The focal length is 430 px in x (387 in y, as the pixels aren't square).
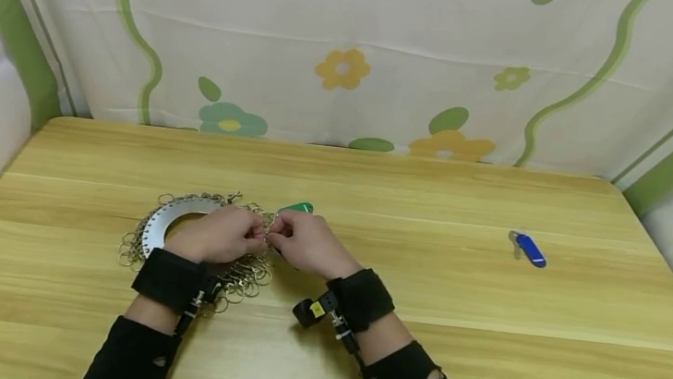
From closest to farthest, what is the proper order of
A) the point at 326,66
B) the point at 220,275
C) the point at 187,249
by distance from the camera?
1. the point at 187,249
2. the point at 220,275
3. the point at 326,66

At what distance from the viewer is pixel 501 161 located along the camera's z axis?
0.797m

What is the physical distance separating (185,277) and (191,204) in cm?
19.3

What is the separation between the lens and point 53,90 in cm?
65.4

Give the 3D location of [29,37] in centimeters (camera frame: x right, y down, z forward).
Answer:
(-44.3, -24.1, 54.9)

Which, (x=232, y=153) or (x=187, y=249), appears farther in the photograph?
(x=232, y=153)

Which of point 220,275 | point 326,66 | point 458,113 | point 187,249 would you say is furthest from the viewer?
point 458,113

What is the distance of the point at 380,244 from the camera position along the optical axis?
2.122 feet

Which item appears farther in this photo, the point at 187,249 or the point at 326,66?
the point at 326,66

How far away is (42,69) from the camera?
1.983 ft

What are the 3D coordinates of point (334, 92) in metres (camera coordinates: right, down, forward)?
(-0.002, -0.165, 0.653)

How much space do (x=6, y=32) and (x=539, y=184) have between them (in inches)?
33.16

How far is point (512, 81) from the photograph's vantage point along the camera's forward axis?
623 mm

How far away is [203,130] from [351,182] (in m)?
0.274

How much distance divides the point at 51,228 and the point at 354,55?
0.498m

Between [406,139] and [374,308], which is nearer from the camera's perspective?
[374,308]

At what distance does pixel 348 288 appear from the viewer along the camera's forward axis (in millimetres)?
454

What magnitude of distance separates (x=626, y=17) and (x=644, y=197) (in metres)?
0.376

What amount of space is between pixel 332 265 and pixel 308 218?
0.075 meters

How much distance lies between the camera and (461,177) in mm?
750

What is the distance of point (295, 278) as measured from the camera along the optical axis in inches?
22.66

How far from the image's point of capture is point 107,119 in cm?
70.0

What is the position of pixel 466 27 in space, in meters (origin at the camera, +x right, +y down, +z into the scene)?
(0.166, -0.230, 0.548)
